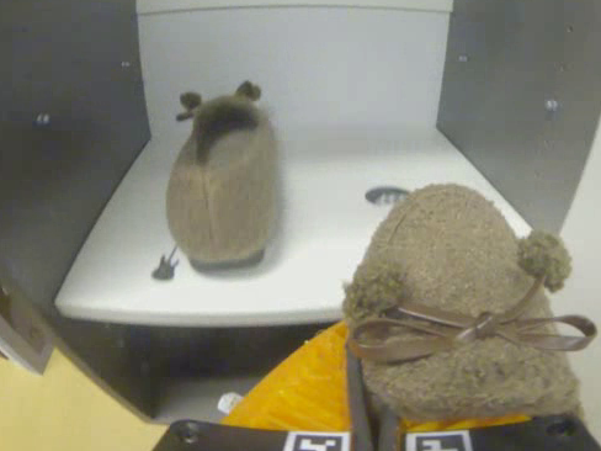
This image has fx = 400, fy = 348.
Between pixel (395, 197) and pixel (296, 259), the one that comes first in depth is pixel (296, 259).
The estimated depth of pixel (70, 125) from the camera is 9.8 inches.
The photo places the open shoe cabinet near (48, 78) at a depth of 8.3 inches.
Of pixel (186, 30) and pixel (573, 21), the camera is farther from pixel (186, 30).
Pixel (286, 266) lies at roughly 9.4 inches from the camera.
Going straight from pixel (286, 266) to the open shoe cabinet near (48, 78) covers 8.2 inches.
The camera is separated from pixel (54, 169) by 9.1 inches.
